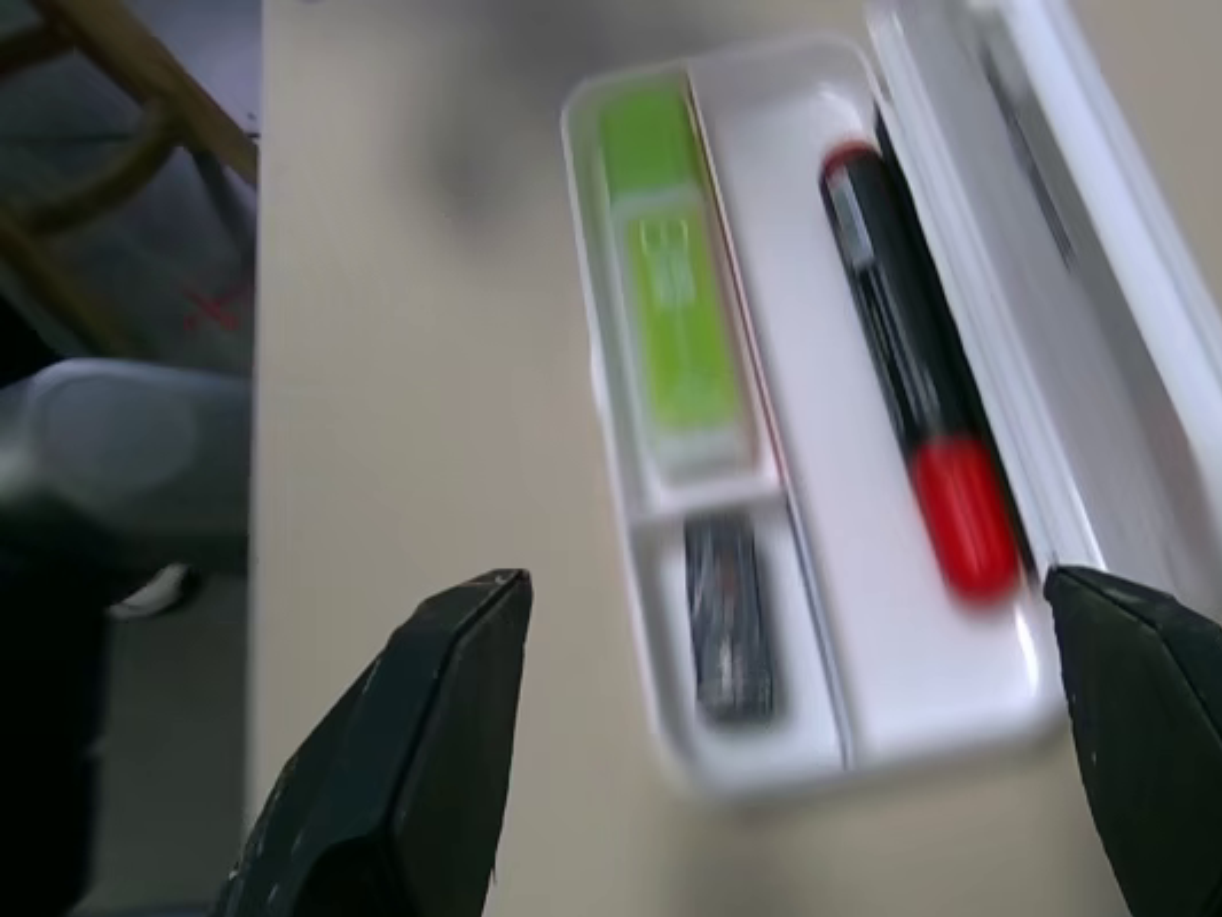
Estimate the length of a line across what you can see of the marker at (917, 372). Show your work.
Physical size ≈ 1.9 cm
Endpoints: (882, 384), (963, 359)
Apparent size = √((963 - 882)² + (384 - 359)²) = 85 px
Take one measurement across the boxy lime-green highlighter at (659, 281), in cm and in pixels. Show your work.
Physical size ≈ 2.7 cm
Endpoints: (619, 288), (723, 271)
Apparent size = √((723 - 619)² + (288 - 271)²) = 105 px
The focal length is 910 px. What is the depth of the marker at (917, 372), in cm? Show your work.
Depth = focal length · physical size / apparent size = 910 · 1.9 / 85 = 20.3 cm
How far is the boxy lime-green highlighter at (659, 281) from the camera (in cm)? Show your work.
Depth = focal length · physical size / apparent size = 910 · 2.7 / 105 = 23.4 cm
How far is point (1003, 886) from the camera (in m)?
0.176
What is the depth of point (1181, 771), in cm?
8.9
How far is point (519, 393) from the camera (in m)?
0.228
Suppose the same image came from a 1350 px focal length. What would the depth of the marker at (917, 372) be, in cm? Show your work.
Depth = focal length · physical size / apparent size = 1350 · 1.9 / 85 = 30.2 cm
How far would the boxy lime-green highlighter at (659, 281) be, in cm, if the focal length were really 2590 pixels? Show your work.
Depth = focal length · physical size / apparent size = 2590 · 2.7 / 105 = 66.6 cm
